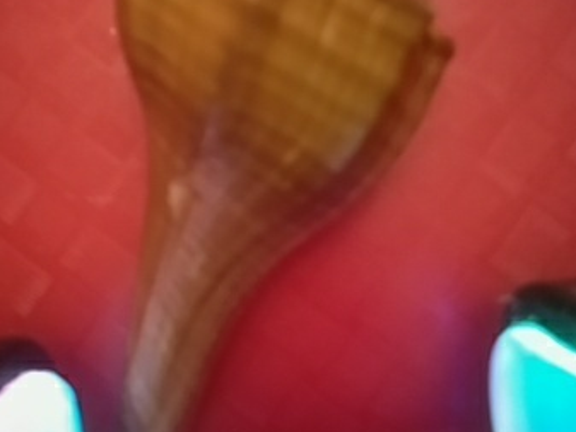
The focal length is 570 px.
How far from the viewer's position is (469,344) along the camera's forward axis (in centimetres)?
7.3

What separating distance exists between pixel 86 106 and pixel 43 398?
1.36 inches

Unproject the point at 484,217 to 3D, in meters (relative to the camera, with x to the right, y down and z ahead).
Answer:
(0.025, 0.000, 0.071)

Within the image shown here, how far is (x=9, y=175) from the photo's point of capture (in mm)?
70

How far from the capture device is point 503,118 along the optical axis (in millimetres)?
70

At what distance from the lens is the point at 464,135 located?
0.070m

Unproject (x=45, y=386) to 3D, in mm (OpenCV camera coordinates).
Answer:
(-27, 19, 62)

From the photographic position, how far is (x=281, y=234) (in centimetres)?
5.9

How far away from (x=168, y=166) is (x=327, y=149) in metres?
0.016

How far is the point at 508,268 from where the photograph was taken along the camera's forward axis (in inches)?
2.83

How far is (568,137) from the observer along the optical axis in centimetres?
7.1

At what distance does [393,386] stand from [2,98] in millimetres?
62

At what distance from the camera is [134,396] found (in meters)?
0.067

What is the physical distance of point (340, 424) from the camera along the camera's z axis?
0.073m

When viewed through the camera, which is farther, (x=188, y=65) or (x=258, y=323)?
(x=258, y=323)

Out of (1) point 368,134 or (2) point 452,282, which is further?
(2) point 452,282

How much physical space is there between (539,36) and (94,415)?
7.4 cm

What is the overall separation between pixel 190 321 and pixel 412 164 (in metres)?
0.033

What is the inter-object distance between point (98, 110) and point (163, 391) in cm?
3.5

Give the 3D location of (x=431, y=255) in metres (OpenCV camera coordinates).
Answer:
(0.018, 0.005, 0.072)

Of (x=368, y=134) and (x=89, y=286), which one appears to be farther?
(x=89, y=286)
